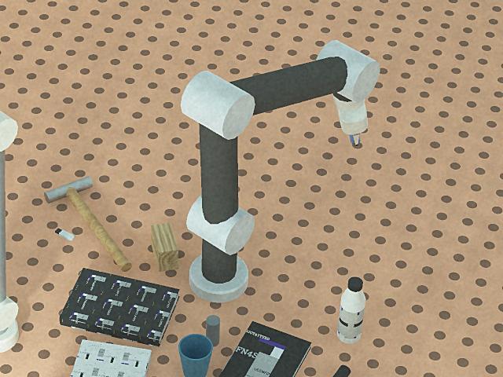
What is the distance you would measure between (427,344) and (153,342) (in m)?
0.570

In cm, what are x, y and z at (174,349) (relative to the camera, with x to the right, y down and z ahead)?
(-15.9, 33.2, 306.5)

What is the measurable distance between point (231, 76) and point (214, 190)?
0.806 metres

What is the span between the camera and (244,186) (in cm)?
342.9

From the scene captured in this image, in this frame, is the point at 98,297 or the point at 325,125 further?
the point at 325,125

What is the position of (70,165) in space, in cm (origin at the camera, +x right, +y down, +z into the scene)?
(-42.0, -5.4, 345.8)

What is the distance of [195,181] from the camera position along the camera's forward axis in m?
3.434

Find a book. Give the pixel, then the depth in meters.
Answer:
(119,307), 3.113 meters

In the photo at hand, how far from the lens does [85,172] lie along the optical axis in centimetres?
344.2

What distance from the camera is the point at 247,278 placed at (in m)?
3.177

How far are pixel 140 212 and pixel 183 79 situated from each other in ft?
1.581

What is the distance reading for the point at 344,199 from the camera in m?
3.410

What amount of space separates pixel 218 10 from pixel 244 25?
0.300 feet

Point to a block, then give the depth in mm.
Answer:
(164, 247), 3195 mm

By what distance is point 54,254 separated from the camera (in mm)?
3248

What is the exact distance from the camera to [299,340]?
3076 millimetres

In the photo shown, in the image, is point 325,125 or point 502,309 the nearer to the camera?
point 502,309

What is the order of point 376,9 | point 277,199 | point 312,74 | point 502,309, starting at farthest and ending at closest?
point 376,9 > point 277,199 > point 502,309 > point 312,74

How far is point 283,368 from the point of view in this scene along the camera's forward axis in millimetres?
3020
